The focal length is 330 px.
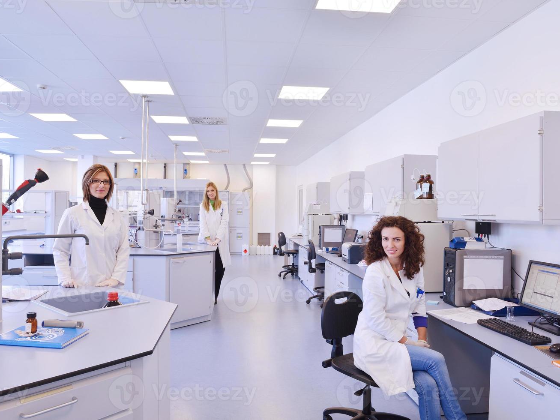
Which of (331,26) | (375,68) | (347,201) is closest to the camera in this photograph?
(331,26)

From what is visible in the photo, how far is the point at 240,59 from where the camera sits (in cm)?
328

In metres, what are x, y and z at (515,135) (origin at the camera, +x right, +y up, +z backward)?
(1.35, 0.43, -1.97)

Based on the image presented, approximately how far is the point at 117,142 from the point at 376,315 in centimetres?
721

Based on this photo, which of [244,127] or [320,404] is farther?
[244,127]

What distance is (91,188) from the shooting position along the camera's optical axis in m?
2.22

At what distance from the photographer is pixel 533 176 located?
185 centimetres

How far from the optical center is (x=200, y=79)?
377 centimetres

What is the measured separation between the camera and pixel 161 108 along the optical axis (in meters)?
4.86

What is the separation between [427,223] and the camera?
2.80 metres

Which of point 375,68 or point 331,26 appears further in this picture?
point 375,68

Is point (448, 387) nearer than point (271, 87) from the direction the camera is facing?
Yes

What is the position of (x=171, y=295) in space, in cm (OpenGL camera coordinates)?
(-119, -94, -363)

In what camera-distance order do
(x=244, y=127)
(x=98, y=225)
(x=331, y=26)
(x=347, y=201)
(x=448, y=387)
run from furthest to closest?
(x=244, y=127)
(x=347, y=201)
(x=331, y=26)
(x=98, y=225)
(x=448, y=387)

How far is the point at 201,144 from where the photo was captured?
7545 millimetres

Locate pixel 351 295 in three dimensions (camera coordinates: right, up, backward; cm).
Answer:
(44, -54, -210)

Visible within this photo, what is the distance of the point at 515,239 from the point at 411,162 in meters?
1.09

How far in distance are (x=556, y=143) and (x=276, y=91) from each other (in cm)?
301

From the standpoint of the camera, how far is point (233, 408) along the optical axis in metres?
2.29

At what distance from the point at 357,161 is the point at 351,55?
8.85ft

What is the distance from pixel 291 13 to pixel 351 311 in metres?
2.19

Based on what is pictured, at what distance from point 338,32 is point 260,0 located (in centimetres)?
76

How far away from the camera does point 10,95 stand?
437 cm
